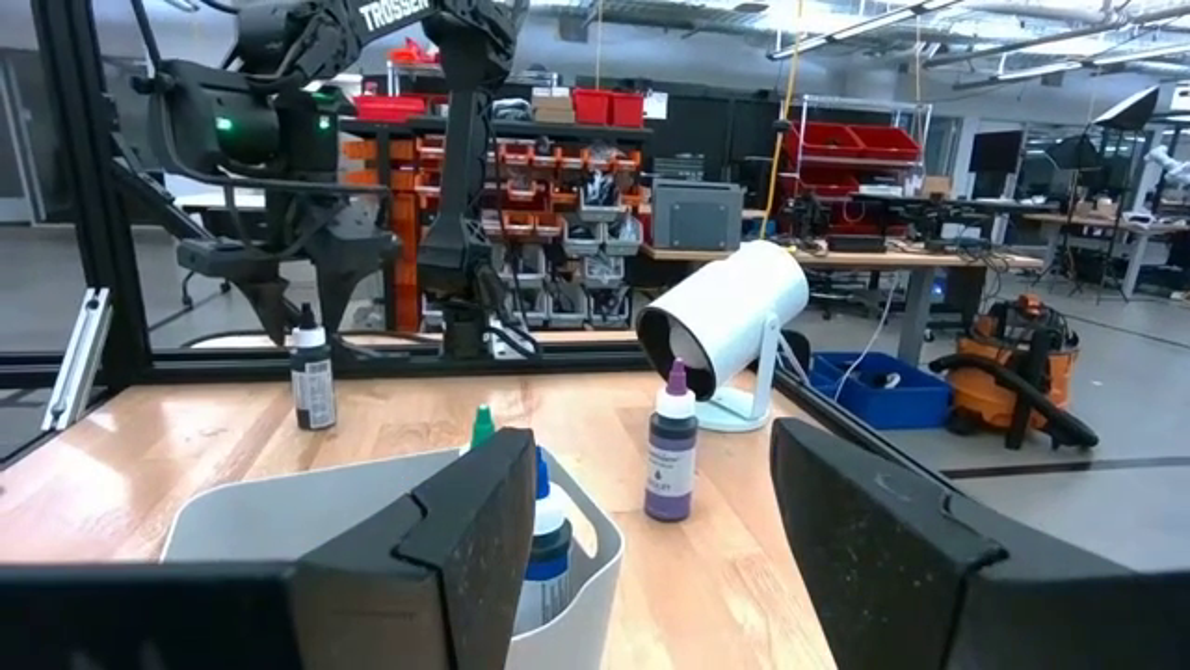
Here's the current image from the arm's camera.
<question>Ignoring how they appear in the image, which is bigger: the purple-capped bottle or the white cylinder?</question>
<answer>the white cylinder</answer>
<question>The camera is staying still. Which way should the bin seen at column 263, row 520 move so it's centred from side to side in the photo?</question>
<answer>right</answer>
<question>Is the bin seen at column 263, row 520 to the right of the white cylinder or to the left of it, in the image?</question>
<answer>left</answer>
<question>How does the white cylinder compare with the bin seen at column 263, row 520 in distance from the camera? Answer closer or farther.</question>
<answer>farther</answer>
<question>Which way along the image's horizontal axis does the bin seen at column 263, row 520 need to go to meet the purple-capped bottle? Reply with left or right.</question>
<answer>right</answer>
